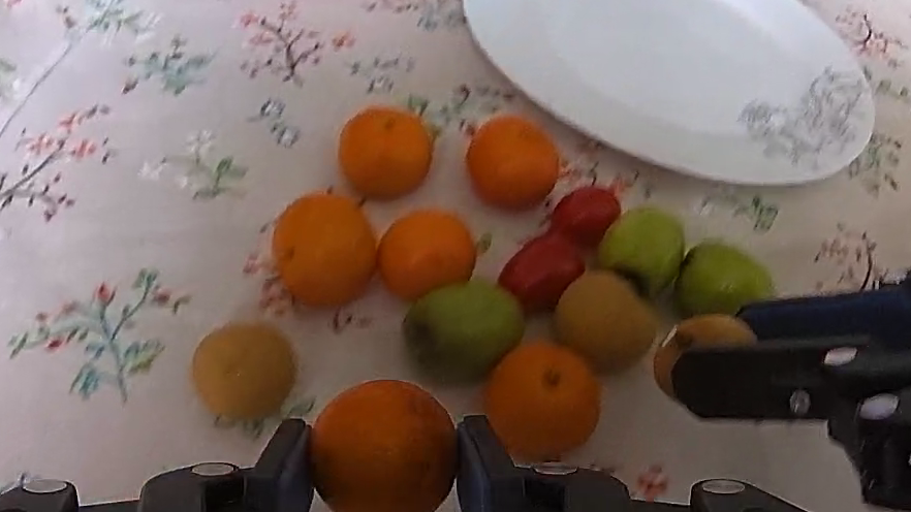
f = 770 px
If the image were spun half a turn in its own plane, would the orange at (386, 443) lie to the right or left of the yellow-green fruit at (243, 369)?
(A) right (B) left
(B) left
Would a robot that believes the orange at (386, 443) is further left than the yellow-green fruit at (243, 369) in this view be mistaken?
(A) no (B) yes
(B) yes
